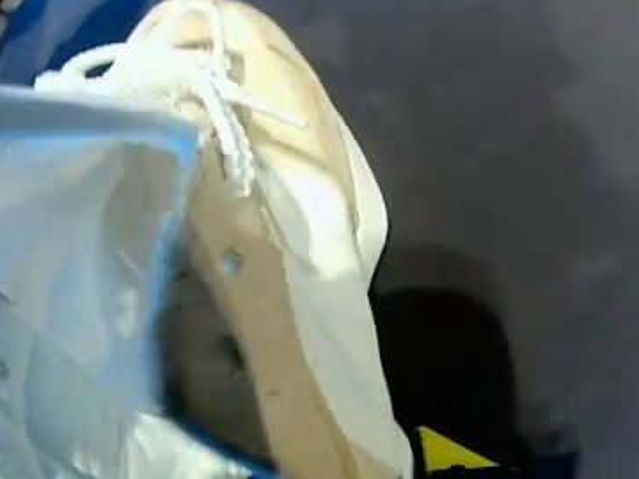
**Question:** The spot at (563, 423) further away than the spot at (636, 93)? Format: JSON
**Answer:** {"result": false}

**Question:** The spot at (451, 197): more than 9 centimeters from the lens or not? Format: JSON
**Answer:** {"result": true}

**Question:** Estimate the distance from the camera to the spot at (602, 98). Report lengths in centimeters. Format: JSON
**Answer:** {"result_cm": 14.0}

**Question:** Can you estimate how far the spot at (451, 197) is from the spot at (602, 98) (centimeters)? Format: JSON
**Answer:** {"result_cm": 10.3}

**Question:** Given 30 centimeters, is the spot at (504, 194) nearer the camera than that? Format: JSON
**Answer:** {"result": true}

**Question:** What's the straight distance from the spot at (506, 297) over to the spot at (636, 93) (centimeters)? Format: JSON
**Answer:** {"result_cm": 14.1}

**Question:** depth from camera for the spot at (506, 297)
Report lengths in centimeters. Format: JSON
**Answer:** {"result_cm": 13.2}

